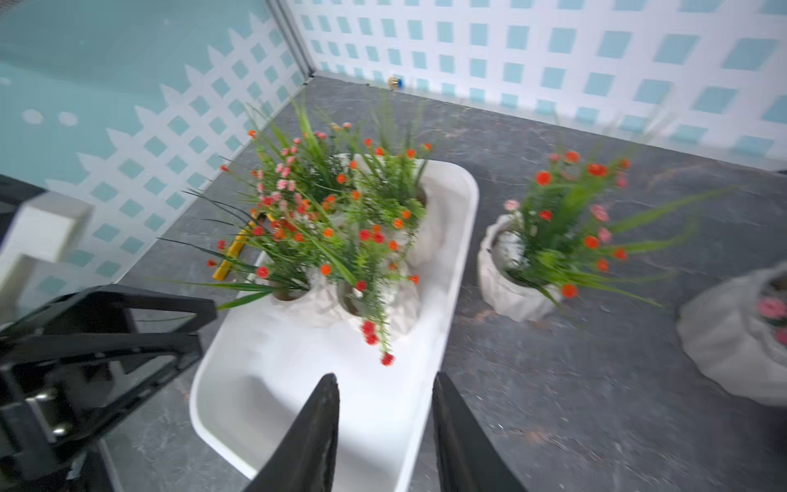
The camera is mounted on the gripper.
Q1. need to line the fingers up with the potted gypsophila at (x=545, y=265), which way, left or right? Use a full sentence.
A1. Relative to my fingers, the potted gypsophila at (x=545, y=265) is on my right.

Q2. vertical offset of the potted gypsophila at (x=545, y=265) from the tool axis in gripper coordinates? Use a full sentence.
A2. The gripper's vertical error to the potted gypsophila at (x=545, y=265), expressed in its own frame, is 2.6cm down.

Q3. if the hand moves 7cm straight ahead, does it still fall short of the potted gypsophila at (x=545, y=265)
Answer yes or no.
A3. Yes

